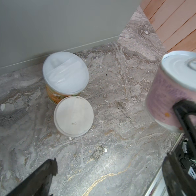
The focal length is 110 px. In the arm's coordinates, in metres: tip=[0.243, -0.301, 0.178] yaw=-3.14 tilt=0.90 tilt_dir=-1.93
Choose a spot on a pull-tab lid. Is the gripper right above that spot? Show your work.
Pull-tab lid: at (191, 88)
Spot straight below the gripper: (74, 153)
Offset right in the image: about 0.060 m
Offset up in the image: about 0.057 m
Image right, in the arm's axes = (cos(yaw), sin(yaw)) = (cos(-3.14), sin(-3.14)) = (-1.000, -0.002)
Image up, in the arm's axes = (-sin(yaw), cos(yaw)) = (0.002, -1.000)
Move = offset right * image right + offset up * image up = 0.060 * (-1.000, -0.002) + 0.057 * (0.002, -1.000) = (-0.060, -0.057) m
Target = tip + move = (0.243, -0.301) + (-0.060, -0.057) = (0.183, -0.358) m
Length of the move = sqrt((-0.060)^2 + (-0.057)^2) = 0.083 m
Lined up (within 0.02 m)? 0.083 >= 0.02, so no
